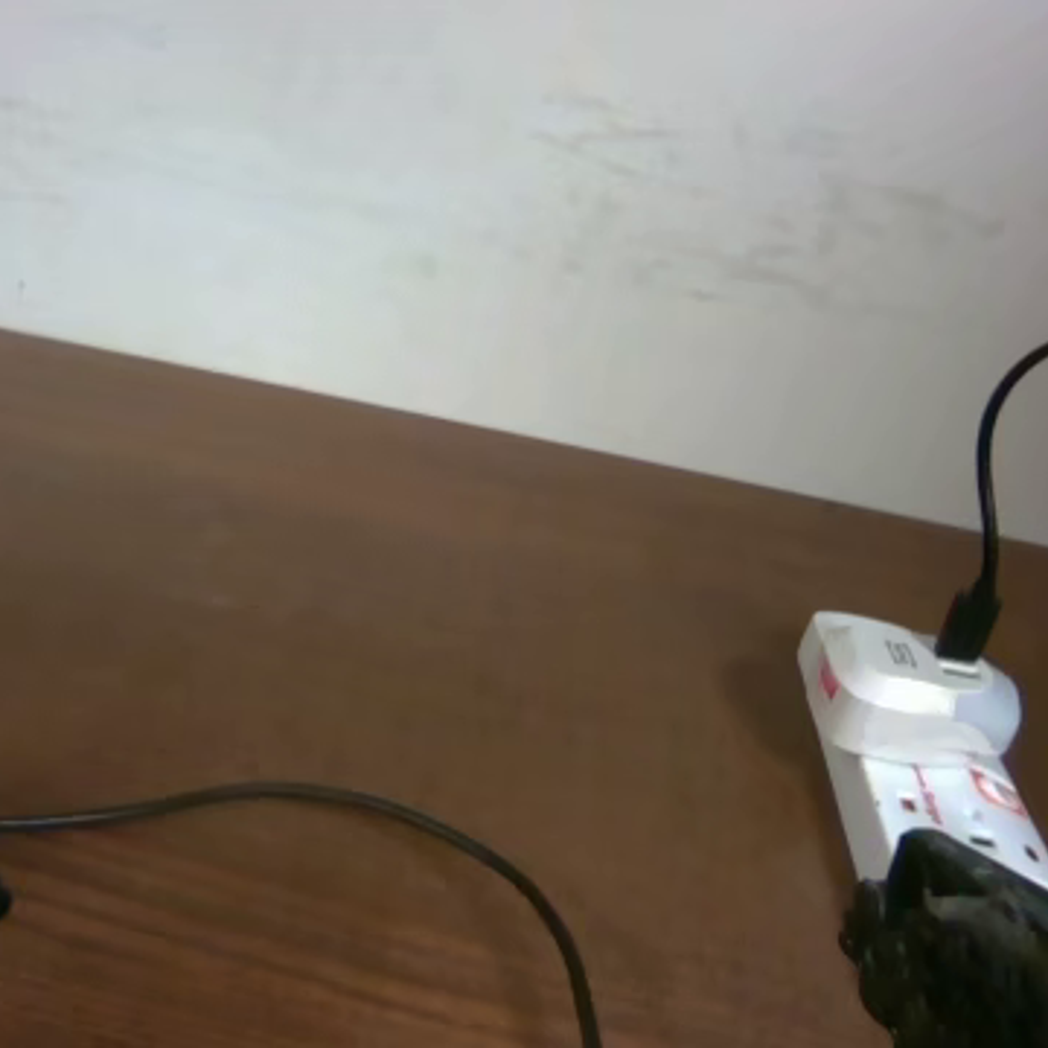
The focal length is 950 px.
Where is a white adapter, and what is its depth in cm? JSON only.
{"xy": [915, 711], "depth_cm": 34.2}
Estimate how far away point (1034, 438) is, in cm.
58.5
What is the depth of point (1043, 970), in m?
0.07
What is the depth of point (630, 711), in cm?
39.6
